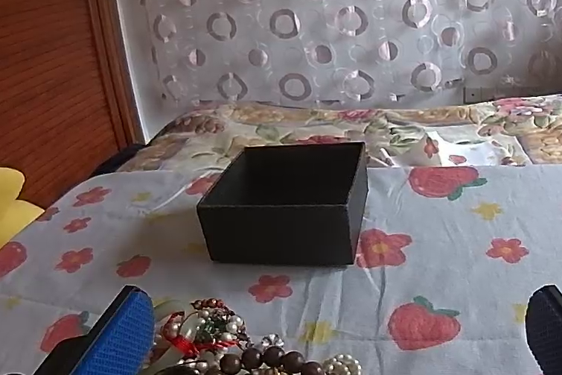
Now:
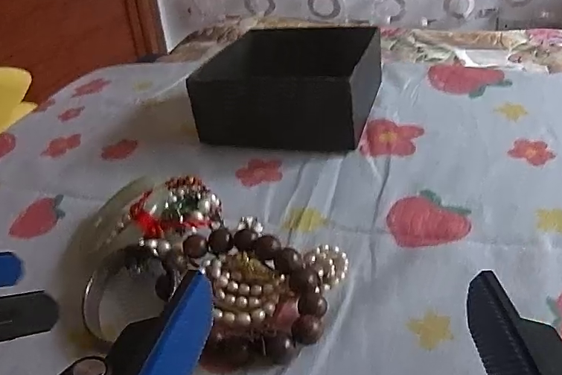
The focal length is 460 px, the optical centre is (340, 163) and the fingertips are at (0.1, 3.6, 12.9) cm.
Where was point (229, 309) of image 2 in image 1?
out of view
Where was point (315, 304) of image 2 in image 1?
out of view
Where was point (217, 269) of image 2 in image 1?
out of view
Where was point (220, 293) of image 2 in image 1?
out of view
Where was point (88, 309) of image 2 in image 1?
out of view
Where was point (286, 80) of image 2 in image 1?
[290, 210]
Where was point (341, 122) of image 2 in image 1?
[339, 241]
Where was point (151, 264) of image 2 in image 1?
out of view
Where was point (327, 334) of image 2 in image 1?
out of view
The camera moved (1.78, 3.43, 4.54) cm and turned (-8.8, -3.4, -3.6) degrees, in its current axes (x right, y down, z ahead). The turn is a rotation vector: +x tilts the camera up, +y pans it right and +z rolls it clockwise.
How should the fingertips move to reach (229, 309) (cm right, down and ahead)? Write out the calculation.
In image 1: out of view, so can't triangulate
Depth ≈ 20.2 cm
Right of the camera ≈ -5.1 cm
Down from the camera ≈ 6.8 cm
From the fingertips = (right, down, depth) - fingertips = (-5.1, 6.8, 20.2) - (0.1, 3.6, 12.9) = (-5.2, 3.2, 7.3) cm
If I closed now, would that point be between the fingertips? no
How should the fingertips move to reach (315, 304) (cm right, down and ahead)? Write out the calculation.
In image 1: out of view, so can't triangulate
Depth ≈ 20.0 cm
Right of the camera ≈ -1.1 cm
Down from the camera ≈ 6.3 cm
From the fingertips = (right, down, depth) - fingertips = (-1.1, 6.3, 20.0) - (0.1, 3.6, 12.9) = (-1.2, 2.7, 7.1) cm
If I closed now, would that point be between the fingertips? no
